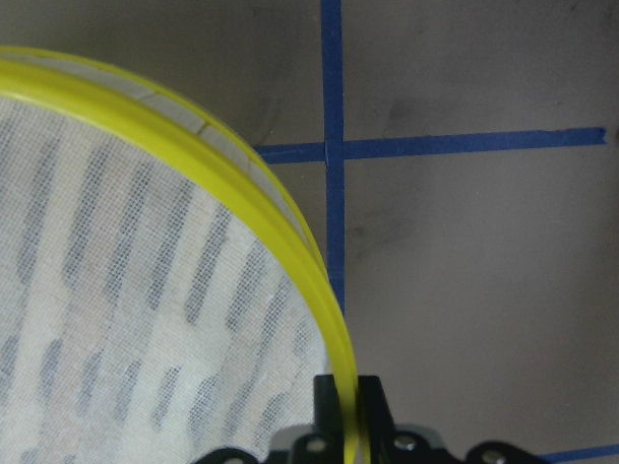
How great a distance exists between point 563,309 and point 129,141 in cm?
29.0

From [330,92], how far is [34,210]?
0.476ft

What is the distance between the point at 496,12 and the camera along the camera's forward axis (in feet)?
0.765

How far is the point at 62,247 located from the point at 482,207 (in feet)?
0.702

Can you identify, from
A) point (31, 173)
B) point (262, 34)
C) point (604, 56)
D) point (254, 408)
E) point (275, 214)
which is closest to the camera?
point (275, 214)

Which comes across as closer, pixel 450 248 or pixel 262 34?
pixel 262 34

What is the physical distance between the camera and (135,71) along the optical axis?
0.225 meters

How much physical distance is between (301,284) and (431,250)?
6.62 inches

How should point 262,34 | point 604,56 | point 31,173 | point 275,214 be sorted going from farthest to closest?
point 604,56 → point 262,34 → point 31,173 → point 275,214

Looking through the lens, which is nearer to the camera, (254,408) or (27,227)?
(27,227)

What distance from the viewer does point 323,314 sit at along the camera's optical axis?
0.423 ft

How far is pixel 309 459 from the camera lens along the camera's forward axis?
0.353 feet

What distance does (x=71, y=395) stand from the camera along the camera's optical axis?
187mm

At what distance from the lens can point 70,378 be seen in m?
0.184

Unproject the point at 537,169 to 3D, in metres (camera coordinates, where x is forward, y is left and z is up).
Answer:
(0.265, -0.129, 0.036)

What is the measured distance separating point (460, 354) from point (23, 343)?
24.4 centimetres

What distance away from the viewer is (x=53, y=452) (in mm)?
192

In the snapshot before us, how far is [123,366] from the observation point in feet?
0.606

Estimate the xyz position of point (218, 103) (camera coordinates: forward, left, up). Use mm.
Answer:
(234, 45, 64)

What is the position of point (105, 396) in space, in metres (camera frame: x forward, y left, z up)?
(0.188, 0.081, -0.066)

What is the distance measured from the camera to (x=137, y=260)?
16.9 centimetres

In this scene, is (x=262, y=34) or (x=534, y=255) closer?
(x=262, y=34)

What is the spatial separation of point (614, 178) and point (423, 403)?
0.184 meters
